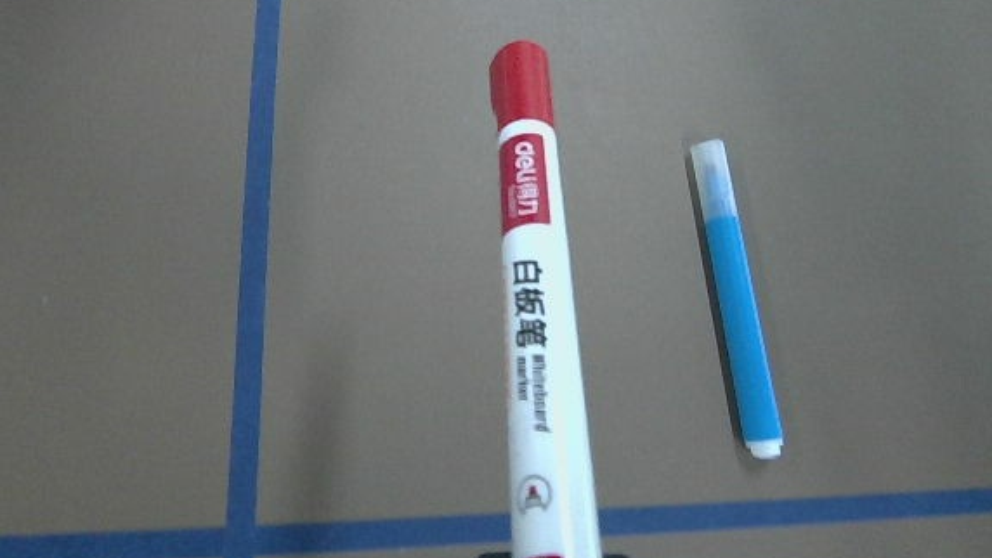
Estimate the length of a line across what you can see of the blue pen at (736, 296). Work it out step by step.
Physical size ≈ 13.2 cm
Edge pixels: (707, 143), (767, 458)
Apparent size = √((767 - 707)² + (458 - 143)²) = 321 px
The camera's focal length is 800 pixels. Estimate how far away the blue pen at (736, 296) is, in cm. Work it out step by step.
Depth = focal length · physical size / apparent size = 800 · 13.2 / 321 = 32.9 cm
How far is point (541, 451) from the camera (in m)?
0.15
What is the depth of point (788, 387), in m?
0.33
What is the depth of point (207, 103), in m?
0.32
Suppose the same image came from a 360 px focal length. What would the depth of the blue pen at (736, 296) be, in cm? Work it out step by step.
Depth = focal length · physical size / apparent size = 360 · 13.2 / 321 = 14.8 cm
